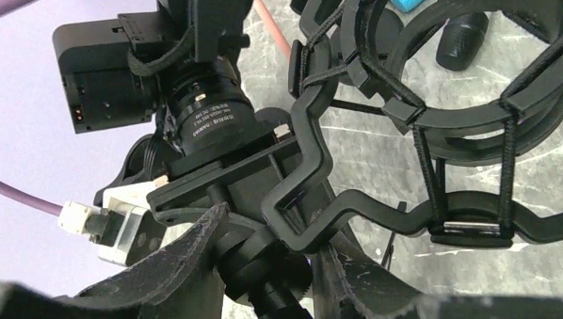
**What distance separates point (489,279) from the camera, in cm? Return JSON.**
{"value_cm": 38.2}

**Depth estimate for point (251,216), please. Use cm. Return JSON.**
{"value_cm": 24.0}

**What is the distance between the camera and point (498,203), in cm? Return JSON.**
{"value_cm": 9.8}

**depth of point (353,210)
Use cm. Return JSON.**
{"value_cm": 11.1}

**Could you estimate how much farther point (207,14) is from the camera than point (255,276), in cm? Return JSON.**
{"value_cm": 13.6}

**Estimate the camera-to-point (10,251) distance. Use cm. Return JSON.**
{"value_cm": 57.6}

